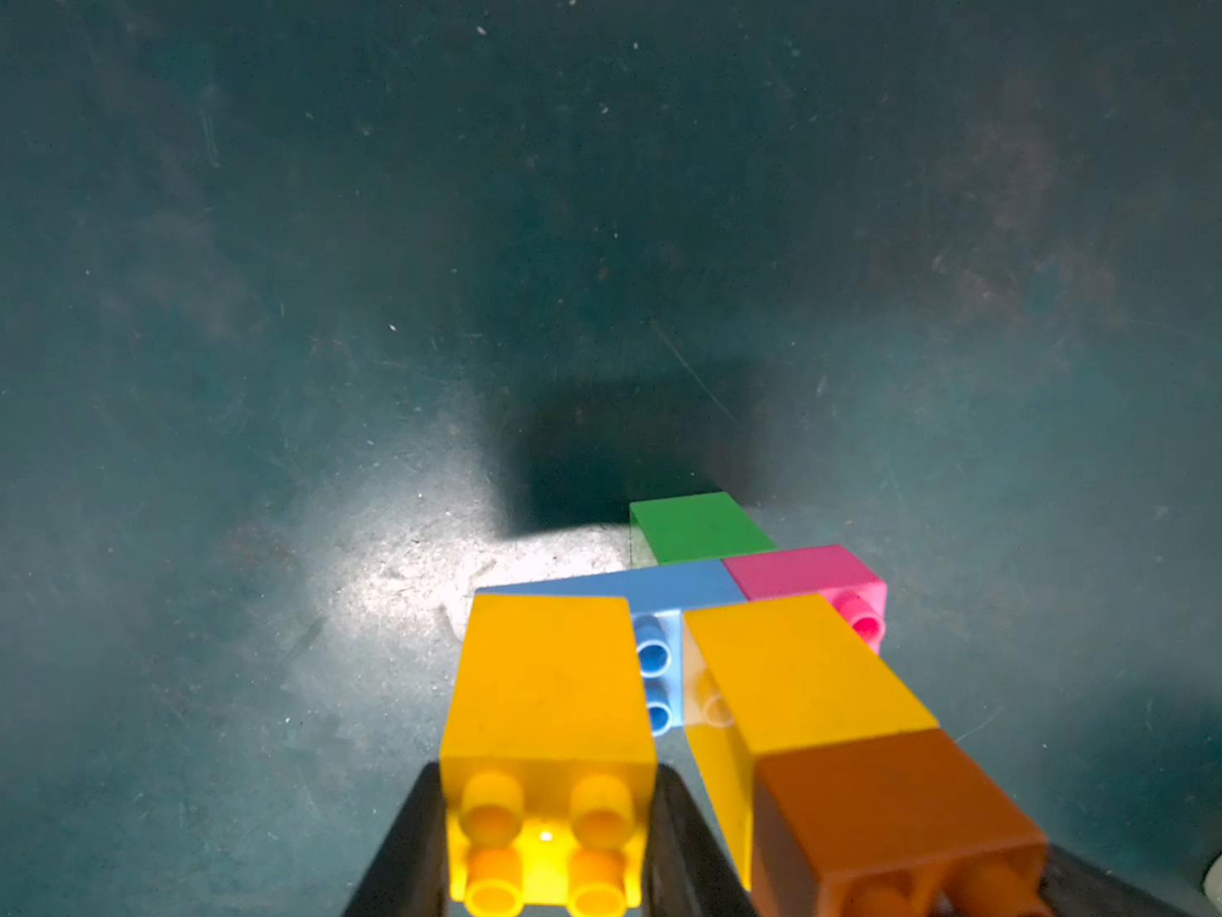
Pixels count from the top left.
Would nudging the yellow brick near <548, 746> rightward in the camera's view give it more room from the pink brick near <825, 573>?
Answer: no
With the origin at the yellow brick near <548, 746> and x increasing to the left in the image, is the orange brick near <886, 825>'s x coordinate negative or positive?
Answer: negative
Measuring x from the photo's centre, increasing to the right, is the pink brick near <825, 573>'s horizontal error positive or negative?
Answer: positive
Moving the yellow brick near <548, 746> and the pink brick near <825, 573> only sideways so that one eclipses the other as seen from the camera, which does the eclipsing, the yellow brick near <548, 746> or the pink brick near <825, 573>?
Answer: the yellow brick
Where would the orange brick near <886, 825> land, top or bottom, once the image is given a quarter-turn clockwise?
Answer: bottom
